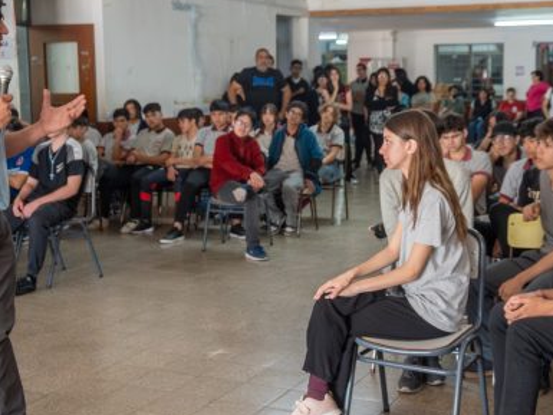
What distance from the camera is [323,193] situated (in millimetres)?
10847

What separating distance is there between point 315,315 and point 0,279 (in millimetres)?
1097

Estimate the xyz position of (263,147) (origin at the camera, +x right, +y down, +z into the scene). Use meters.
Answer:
(-0.11, -0.55, 8.18)

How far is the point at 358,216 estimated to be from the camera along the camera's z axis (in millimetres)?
8939

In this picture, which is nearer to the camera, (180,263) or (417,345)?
(417,345)

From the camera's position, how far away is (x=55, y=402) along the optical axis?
3.80 m

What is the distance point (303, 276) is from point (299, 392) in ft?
7.86

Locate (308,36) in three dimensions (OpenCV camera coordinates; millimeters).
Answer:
(513, -2754, 14526)

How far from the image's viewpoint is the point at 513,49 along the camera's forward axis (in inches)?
774

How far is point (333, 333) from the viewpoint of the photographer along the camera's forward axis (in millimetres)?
3221

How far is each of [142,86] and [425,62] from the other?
37.2 ft

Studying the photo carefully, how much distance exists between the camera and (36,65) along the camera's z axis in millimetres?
10376

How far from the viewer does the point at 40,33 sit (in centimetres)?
1034

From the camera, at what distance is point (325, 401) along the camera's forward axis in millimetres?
3290

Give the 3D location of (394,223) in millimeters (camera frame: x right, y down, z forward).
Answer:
(521, 70, 3955)

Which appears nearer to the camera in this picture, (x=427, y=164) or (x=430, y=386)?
(x=427, y=164)

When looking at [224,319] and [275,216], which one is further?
[275,216]

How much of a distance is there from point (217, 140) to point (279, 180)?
0.78 metres

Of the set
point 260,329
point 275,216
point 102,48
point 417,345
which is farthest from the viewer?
point 102,48

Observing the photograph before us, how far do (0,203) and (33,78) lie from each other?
765 cm

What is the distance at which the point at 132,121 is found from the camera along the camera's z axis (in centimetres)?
953

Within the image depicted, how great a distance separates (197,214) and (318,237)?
1246mm

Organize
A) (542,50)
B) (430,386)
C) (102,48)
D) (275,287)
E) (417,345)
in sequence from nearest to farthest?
(417,345)
(430,386)
(275,287)
(102,48)
(542,50)
